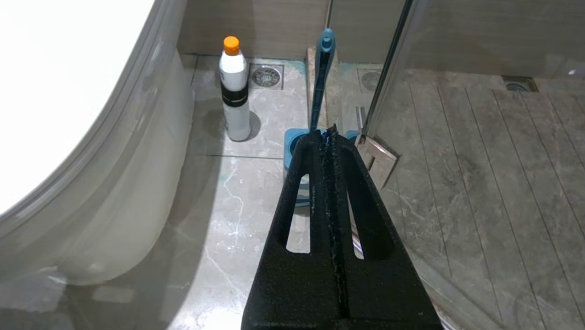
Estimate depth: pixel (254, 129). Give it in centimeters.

Pixel (254, 129) sits about 91.5 cm away.

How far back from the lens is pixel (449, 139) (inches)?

15.1 in from the camera.

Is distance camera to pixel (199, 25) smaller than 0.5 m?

No.

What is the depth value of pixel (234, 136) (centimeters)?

Estimated at 87.2 cm.

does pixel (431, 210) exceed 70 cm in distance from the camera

No.

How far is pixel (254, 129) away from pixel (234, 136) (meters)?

Estimated: 0.065 m.

